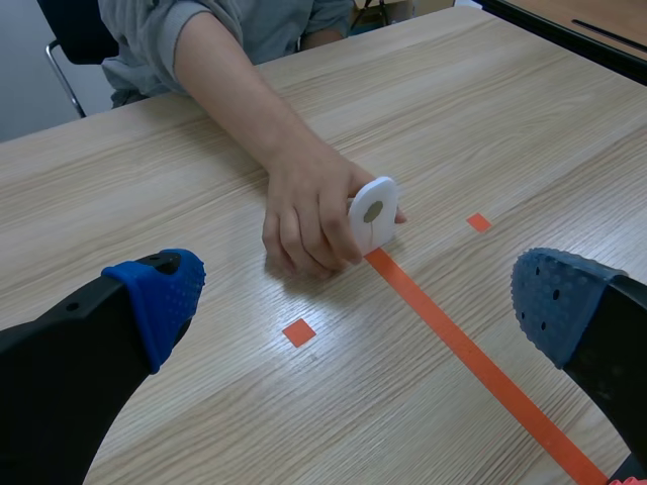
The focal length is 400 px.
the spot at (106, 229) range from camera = 387 mm
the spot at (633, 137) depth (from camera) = 491 mm
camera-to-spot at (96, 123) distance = 484 mm
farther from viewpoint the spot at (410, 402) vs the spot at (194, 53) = The spot at (194, 53)
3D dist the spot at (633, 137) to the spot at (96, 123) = 667 mm
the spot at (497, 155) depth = 467 mm
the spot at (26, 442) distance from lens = 64 mm
